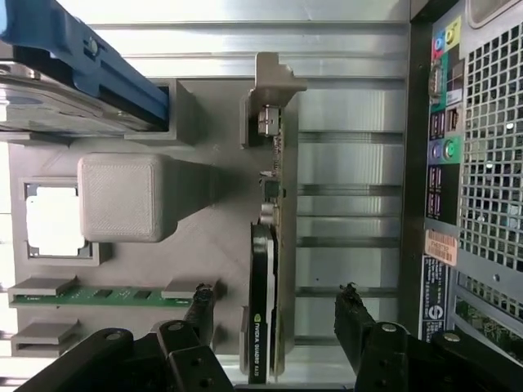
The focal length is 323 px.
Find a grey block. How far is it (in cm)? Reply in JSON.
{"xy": [124, 196], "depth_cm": 9.9}
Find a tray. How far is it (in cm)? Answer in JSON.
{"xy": [209, 106], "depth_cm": 23.7}
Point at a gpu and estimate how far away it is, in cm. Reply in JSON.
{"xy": [263, 270], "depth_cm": 16.6}
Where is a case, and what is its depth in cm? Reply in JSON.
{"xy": [483, 164], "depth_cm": 16.6}
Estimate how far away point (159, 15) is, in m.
0.24
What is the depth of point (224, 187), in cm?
24.0
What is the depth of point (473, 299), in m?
0.19
